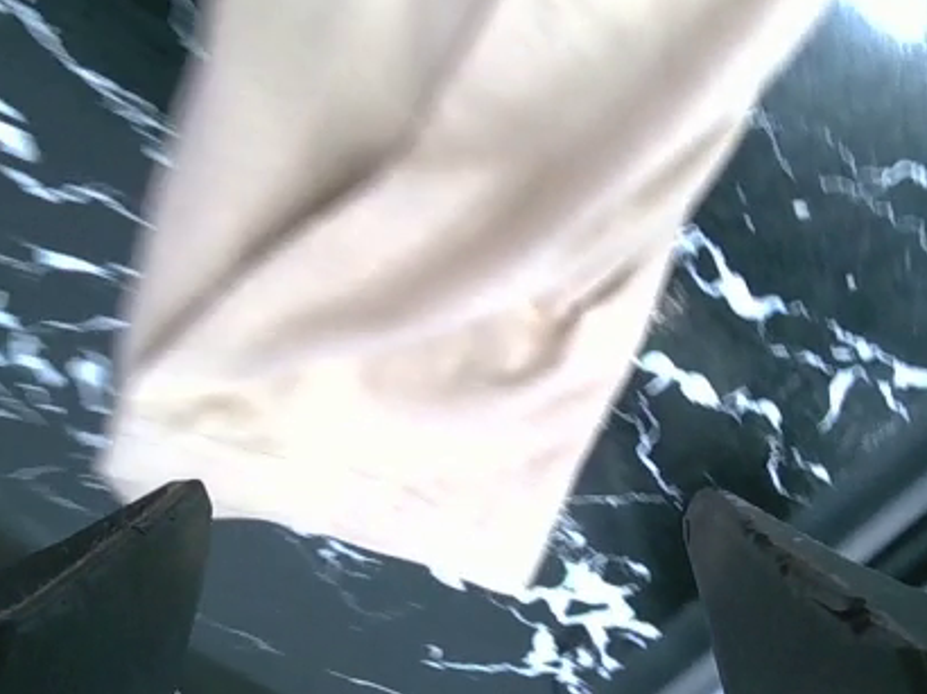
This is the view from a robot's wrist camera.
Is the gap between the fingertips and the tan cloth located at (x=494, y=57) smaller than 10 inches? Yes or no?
Yes
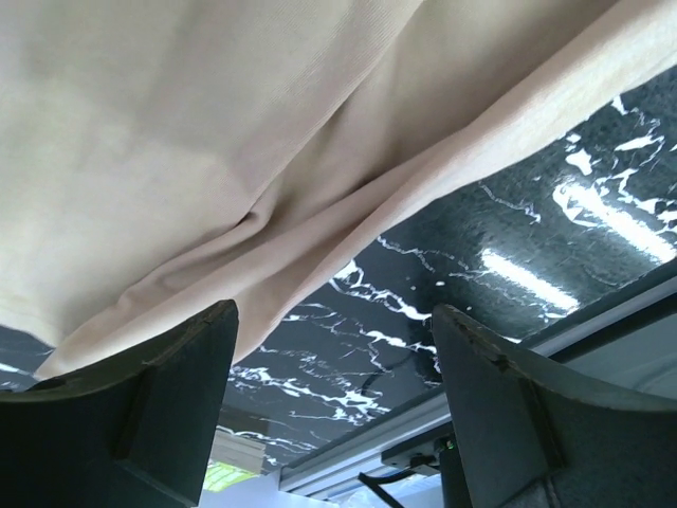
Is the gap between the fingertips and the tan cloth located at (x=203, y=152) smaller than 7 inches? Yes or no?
Yes
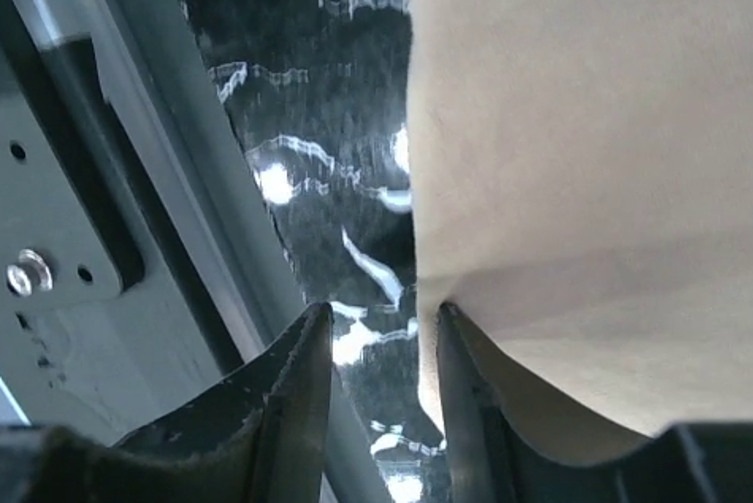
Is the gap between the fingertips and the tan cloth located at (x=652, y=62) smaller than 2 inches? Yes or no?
No
